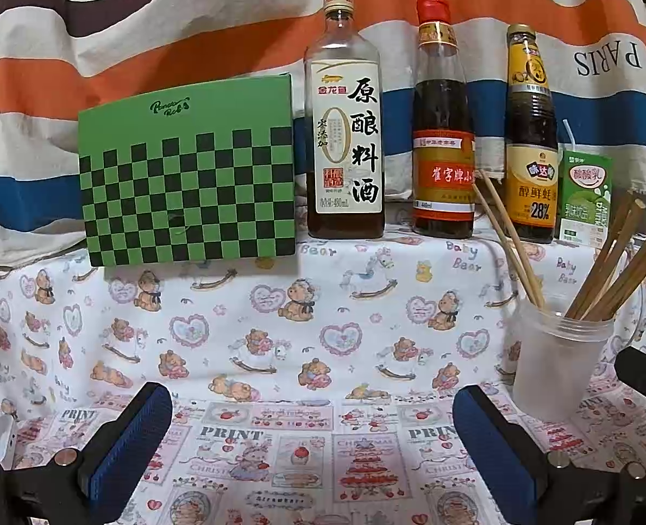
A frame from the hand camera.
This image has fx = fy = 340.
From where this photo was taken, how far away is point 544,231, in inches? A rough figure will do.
11 in

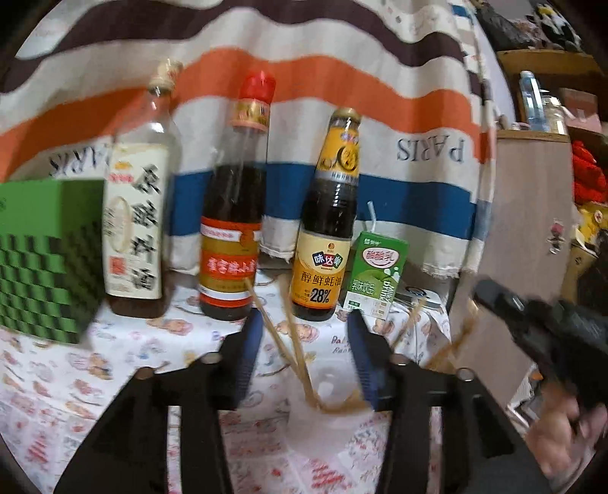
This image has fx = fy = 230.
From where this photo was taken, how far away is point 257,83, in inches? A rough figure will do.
7 in

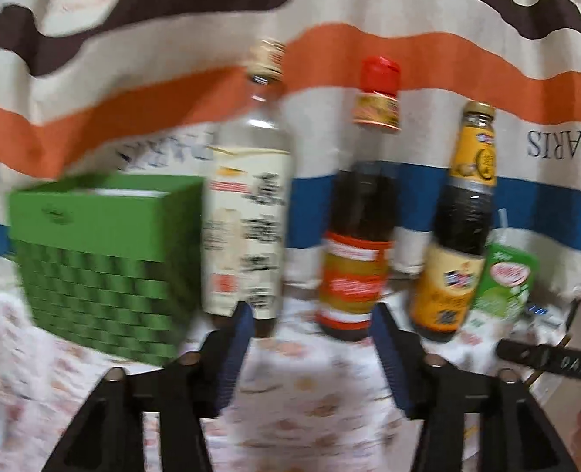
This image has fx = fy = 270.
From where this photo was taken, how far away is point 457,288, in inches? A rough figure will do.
8 in

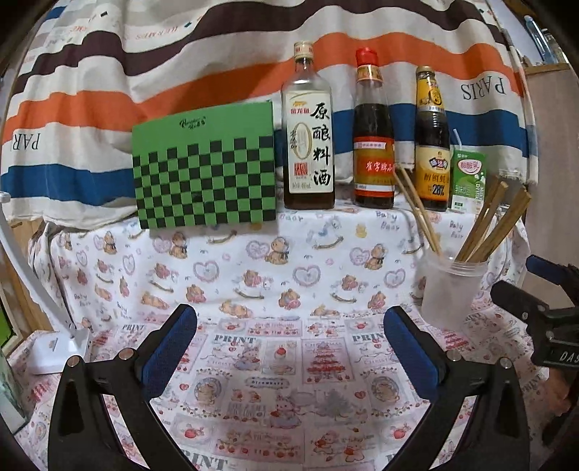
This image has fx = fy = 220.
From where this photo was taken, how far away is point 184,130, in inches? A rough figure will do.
8 in

